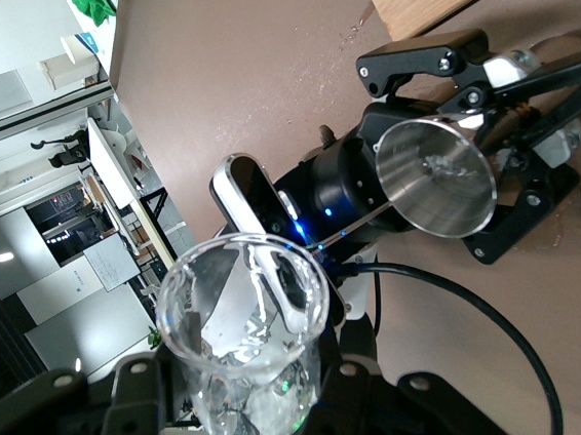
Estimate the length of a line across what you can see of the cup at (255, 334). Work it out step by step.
Actual size ≈ 5.1 cm
Opposite edges: (161, 334), (319, 334)
Size in pixels = 319 − 161 = 158 px
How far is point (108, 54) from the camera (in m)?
1.009
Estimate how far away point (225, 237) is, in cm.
15.8
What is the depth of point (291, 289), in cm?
15.5
